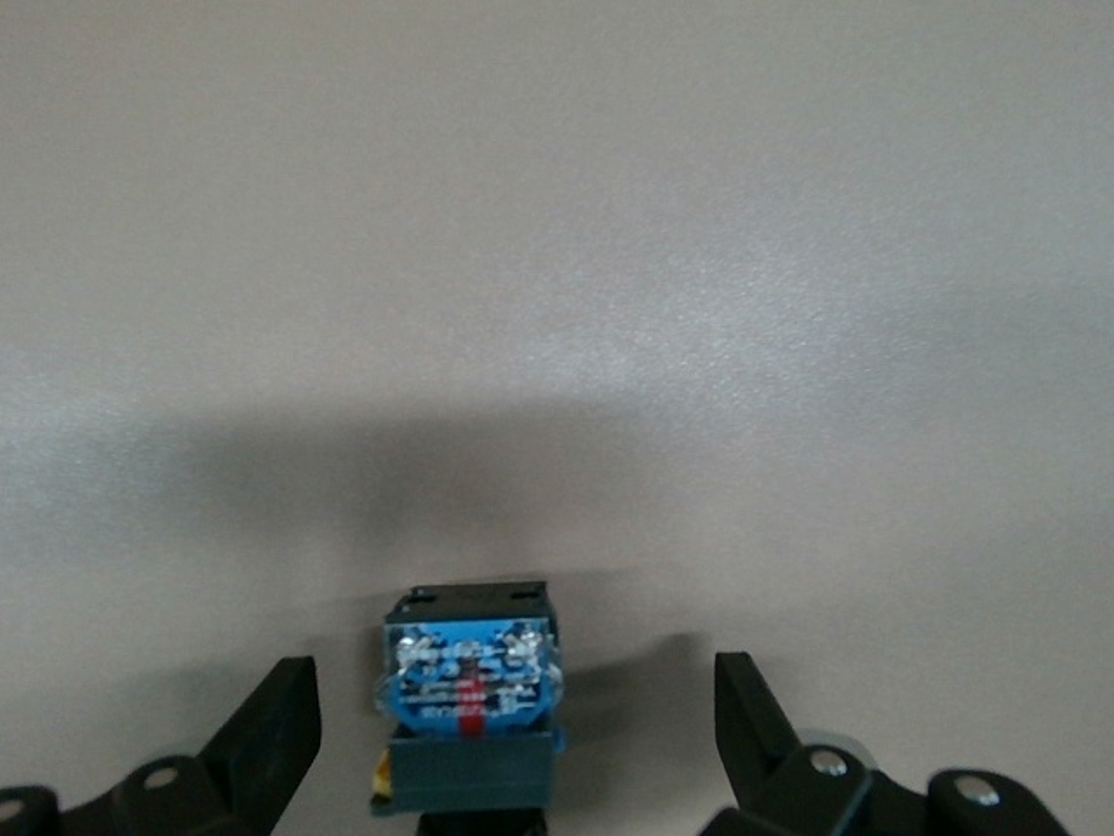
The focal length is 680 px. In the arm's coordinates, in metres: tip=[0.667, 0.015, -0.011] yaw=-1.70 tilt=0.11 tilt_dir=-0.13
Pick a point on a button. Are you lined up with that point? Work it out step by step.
Button: pixel (470, 685)
Spot straight below the gripper: (517, 666)
Gap right in the image: about -0.007 m
Gap up in the image: about 0.007 m (as if seen from straight overhead; perspective puts the point's pixel below the landing spot)
Image right, in the arm's axes = (cos(yaw), sin(yaw)) = (cos(-1.70), sin(-1.70)) = (-0.129, -0.992)
Image up, in the arm's axes = (-sin(yaw), cos(yaw)) = (0.992, -0.129)
Move = gap right * image right + gap up * image up = -0.007 * (-0.129, -0.992) + 0.007 * (0.992, -0.129) = (0.008, 0.006) m
Target = tip + move = (0.667, 0.015) + (0.008, 0.006) = (0.675, 0.021) m
Length of the move = sqrt(0.008^2 + 0.006^2) = 0.010 m
Lined up (within 0.02 m)? 0.010 < 0.02, so yes
